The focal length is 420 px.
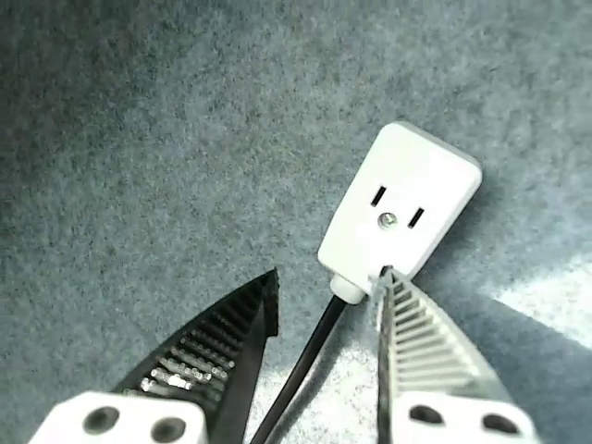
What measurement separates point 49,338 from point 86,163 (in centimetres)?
8.2

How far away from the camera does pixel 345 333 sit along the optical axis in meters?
0.13

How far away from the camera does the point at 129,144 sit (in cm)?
15.1

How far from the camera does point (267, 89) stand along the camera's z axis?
0.13 metres

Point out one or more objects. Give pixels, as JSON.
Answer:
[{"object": "black cord", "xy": [304, 361]}]

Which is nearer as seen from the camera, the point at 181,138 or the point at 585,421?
the point at 585,421

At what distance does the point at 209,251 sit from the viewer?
145 millimetres

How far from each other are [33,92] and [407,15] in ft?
0.47

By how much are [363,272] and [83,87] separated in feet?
0.40

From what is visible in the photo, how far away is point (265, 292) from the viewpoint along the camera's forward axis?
0.12 metres

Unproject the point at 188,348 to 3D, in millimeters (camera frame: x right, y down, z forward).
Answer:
(-24, 28, 94)

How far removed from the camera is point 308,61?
122 mm

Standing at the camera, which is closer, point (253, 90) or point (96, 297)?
point (253, 90)

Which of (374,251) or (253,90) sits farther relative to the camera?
(253,90)

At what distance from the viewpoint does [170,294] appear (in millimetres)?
155

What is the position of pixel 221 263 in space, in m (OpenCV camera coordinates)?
(-0.026, 0.014, 0.144)

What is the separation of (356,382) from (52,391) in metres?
0.14

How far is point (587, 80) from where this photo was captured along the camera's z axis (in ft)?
0.32
